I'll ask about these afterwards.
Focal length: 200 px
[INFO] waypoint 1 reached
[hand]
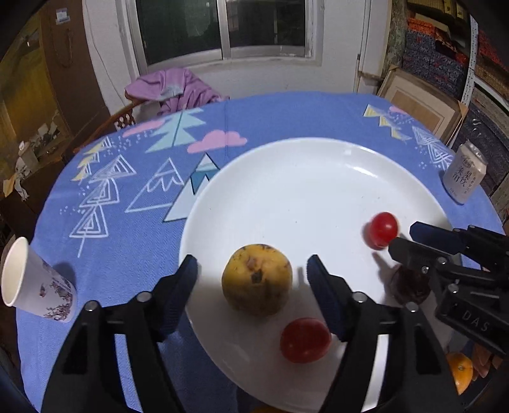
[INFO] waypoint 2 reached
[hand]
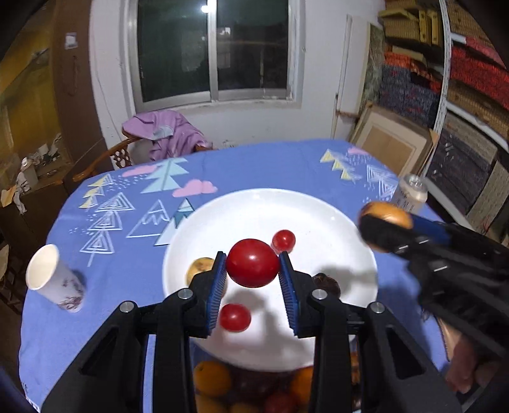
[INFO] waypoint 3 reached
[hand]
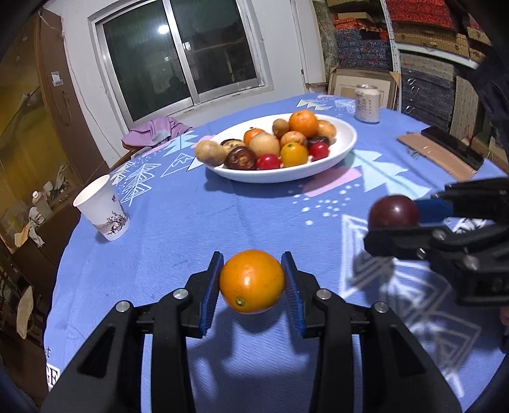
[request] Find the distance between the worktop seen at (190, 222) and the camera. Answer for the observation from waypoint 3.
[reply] approx. 23.6 centimeters
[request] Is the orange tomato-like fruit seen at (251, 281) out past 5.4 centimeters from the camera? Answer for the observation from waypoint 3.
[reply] yes
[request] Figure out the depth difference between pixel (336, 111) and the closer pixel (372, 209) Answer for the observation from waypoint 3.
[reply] approx. 35.5 centimeters
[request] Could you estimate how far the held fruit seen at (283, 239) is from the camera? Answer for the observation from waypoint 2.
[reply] approx. 24.0 centimeters
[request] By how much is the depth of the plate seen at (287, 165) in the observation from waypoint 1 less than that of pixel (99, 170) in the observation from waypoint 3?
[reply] 78.3 centimeters
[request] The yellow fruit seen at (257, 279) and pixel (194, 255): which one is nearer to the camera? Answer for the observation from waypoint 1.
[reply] the yellow fruit seen at (257, 279)
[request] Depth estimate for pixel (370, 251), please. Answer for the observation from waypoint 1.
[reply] approx. 15.1 centimeters
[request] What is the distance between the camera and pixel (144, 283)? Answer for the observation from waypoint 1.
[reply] approx. 14.9 centimeters
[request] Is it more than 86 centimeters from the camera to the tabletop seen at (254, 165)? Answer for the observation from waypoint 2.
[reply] no
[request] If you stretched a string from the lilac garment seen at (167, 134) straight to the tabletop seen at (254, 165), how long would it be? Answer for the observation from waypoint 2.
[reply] approx. 65.6 centimeters
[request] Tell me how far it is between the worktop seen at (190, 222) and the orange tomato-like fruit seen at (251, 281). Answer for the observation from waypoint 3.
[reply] approx. 16.3 centimeters
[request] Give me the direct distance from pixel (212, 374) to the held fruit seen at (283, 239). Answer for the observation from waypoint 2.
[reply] approx. 17.4 centimeters
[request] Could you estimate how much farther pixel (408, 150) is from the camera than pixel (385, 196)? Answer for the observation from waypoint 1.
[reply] approx. 7.2 centimeters
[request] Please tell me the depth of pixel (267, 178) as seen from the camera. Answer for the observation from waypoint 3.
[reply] approx. 22.5 centimeters
